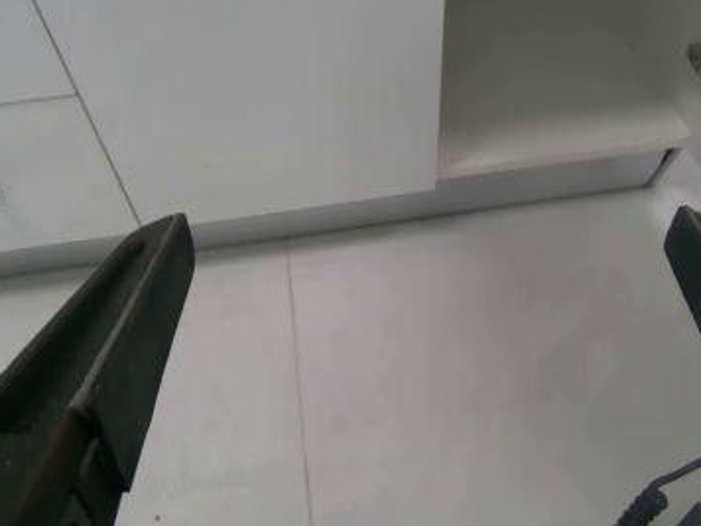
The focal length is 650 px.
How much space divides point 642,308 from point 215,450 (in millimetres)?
577

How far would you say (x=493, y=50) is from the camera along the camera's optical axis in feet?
3.32

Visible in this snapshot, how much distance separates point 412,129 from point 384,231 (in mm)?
207

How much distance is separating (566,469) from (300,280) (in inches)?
16.54

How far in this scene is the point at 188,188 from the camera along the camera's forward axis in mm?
797

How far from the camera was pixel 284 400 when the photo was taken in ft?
2.60

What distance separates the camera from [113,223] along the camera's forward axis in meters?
0.82

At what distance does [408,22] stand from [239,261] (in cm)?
42.1

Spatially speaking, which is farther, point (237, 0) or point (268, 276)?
point (268, 276)

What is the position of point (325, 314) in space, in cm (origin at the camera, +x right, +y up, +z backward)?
(-3.3, -6.7, -86.8)

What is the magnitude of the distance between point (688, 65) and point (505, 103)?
0.25 metres

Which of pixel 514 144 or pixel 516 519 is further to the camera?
pixel 514 144

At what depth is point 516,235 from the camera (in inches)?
36.80

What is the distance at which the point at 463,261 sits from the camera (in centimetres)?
91.0

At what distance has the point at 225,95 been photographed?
0.70 meters

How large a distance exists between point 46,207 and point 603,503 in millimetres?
727

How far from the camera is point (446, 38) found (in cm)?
103.9

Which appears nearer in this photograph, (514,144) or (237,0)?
(237,0)

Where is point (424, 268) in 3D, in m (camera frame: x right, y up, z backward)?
(0.103, -0.008, -0.905)

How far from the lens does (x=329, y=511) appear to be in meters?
0.71

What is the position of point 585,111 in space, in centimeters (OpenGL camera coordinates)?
(34.1, 22.0, -91.9)
